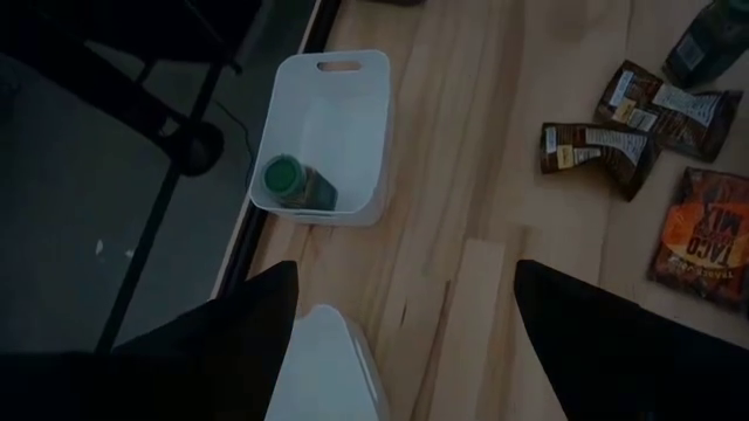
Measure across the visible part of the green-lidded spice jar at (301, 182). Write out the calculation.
Actual size ≈ 4.6 cm
Edges: (287, 207), (310, 168)
Apparent size = √((310 - 287)² + (207 - 168)²) = 45 px
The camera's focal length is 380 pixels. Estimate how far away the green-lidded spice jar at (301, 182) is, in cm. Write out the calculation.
Depth = focal length · actual size / apparent size = 380 · 4.6 / 45 = 38.8 cm
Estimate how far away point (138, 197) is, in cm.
160.4
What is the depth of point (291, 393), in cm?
39.9
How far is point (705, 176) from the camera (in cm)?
36.9
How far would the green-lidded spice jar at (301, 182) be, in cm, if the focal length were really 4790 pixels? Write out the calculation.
Depth = focal length · actual size / apparent size = 4790 · 4.6 / 45 = 489.6 cm
